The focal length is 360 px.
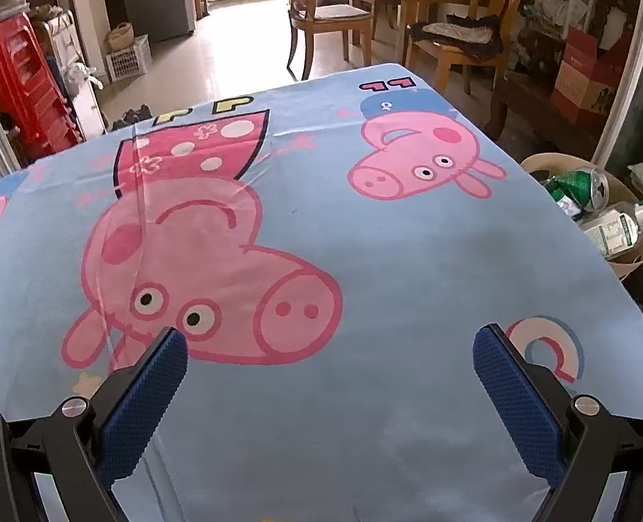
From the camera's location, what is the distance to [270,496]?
0.18 metres

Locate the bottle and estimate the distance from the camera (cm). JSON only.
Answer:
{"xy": [619, 224], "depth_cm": 31.9}

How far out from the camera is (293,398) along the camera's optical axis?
0.701ft

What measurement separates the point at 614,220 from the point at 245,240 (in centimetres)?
41.5

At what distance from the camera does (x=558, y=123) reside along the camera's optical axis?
3.582ft

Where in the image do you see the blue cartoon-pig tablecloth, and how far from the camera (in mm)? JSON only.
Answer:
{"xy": [385, 259], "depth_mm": 276}

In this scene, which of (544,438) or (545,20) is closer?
(544,438)

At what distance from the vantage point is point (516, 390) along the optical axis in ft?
0.27

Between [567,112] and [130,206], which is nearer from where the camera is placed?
[130,206]

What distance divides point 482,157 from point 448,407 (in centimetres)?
27.0

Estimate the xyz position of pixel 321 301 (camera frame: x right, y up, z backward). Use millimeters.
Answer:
(0, -29, -256)

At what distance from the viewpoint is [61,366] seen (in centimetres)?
21.8

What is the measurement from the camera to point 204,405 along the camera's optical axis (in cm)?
20.9

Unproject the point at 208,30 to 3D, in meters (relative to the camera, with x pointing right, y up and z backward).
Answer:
(-1.273, 2.525, -3.254)

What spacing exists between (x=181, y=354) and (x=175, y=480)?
0.13m

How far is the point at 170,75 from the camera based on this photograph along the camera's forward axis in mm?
2379

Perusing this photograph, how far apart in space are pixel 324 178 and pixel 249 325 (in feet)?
0.53

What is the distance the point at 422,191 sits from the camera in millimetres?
321

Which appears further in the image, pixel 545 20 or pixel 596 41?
pixel 545 20
